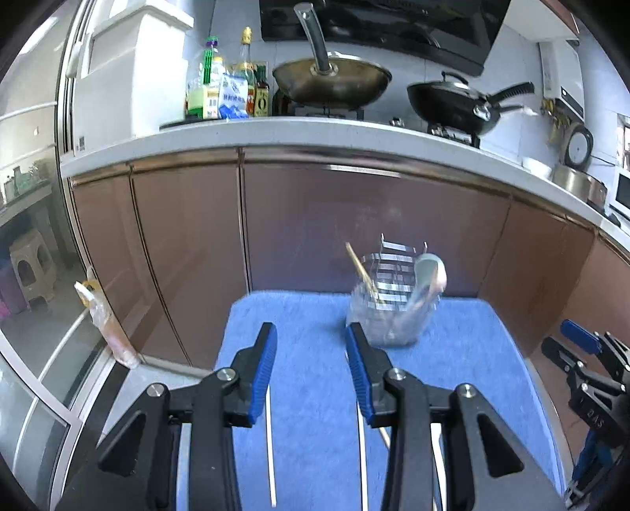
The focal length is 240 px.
the point at (367, 131) depth (from camera): 0.334 m.
the point at (413, 92) depth (from camera): 0.539 m.
the point at (417, 97) depth (from camera): 0.538 m.
